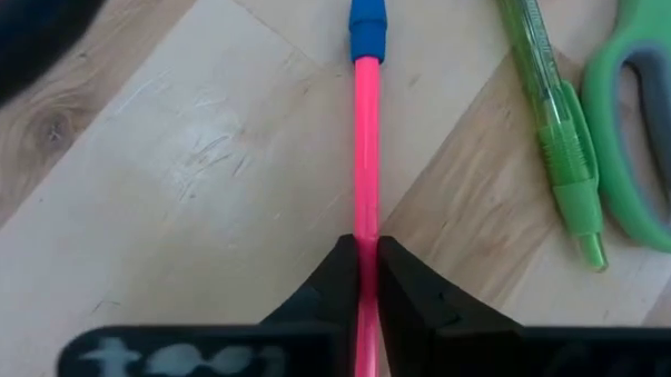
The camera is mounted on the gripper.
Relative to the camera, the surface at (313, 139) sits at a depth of 3.4 inches.
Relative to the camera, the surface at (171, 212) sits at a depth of 3.6 inches.
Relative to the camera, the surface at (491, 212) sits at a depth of 3.4 inches.
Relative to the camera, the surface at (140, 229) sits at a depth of 3.6 inches.
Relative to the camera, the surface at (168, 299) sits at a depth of 3.6 inches.
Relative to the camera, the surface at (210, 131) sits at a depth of 3.6 inches.
